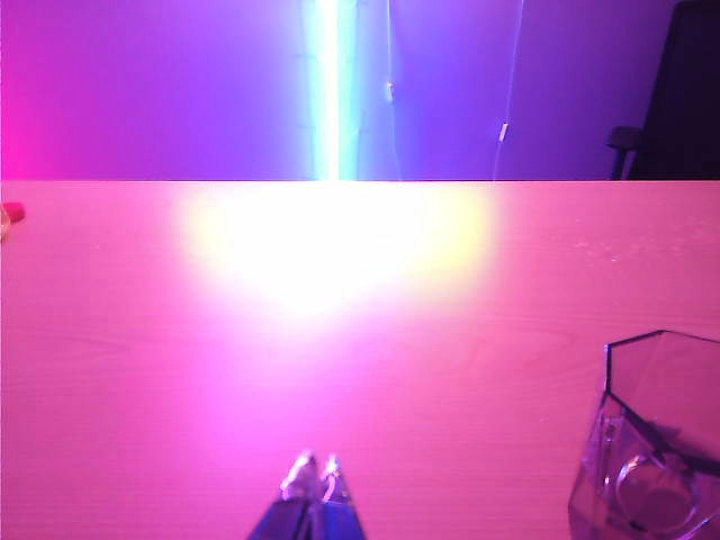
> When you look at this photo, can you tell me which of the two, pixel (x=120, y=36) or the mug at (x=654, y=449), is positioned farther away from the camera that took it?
pixel (x=120, y=36)
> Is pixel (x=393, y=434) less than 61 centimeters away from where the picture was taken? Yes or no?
yes
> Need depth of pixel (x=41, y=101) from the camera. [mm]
1717 millimeters
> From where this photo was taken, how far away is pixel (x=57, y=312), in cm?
42.1 centimeters
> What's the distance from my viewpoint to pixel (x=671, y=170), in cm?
159.4 centimeters
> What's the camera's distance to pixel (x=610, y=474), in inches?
6.9 inches
